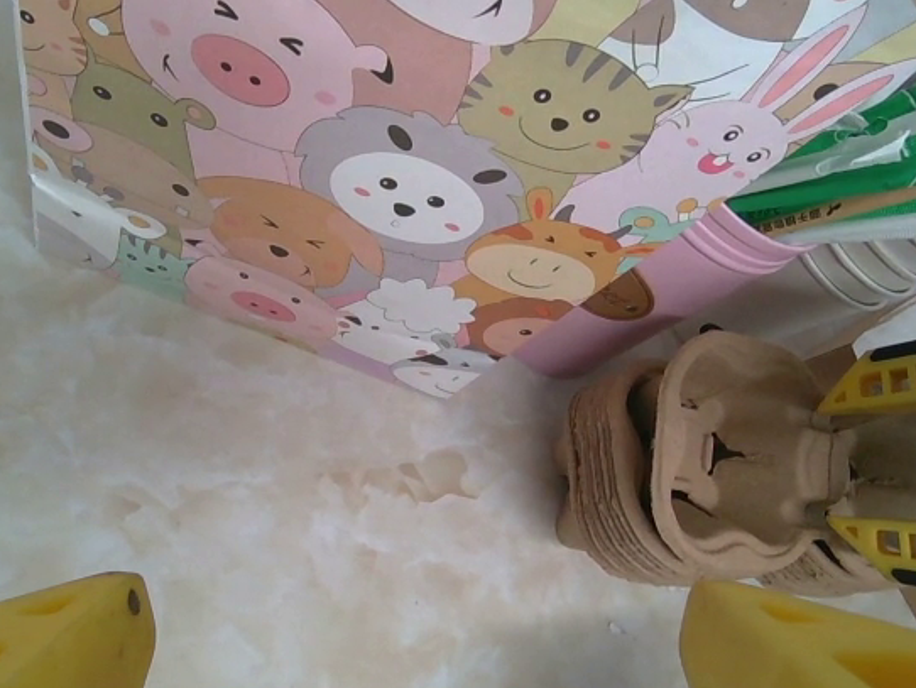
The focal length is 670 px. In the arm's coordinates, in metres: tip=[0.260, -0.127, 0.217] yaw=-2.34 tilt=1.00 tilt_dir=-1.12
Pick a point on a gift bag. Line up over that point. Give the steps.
Gift bag: at (391, 159)
Where the gripper would land: (168, 659)
Offset right in the picture ≈ 0.018 m
Offset up in the picture ≈ 0.133 m
Picture right, in the arm's axes = (cos(yaw), sin(yaw)) = (cos(-2.34), sin(-2.34)) = (-0.696, -0.718)
Picture up, in the arm's axes = (-sin(yaw), cos(yaw)) = (0.718, -0.696)
Move = offset right · picture right + offset up · picture up = 0.018 · (-0.696, -0.718) + 0.133 · (0.718, -0.696) = (0.083, -0.105) m
New position = tip + move = (0.260, -0.127) + (0.083, -0.105) = (0.343, -0.232) m
Distance to move = √(0.083² + (-0.105)²) = 0.134 m
Lined up already (within 0.02 m)? 0.134 ≥ 0.02, so no
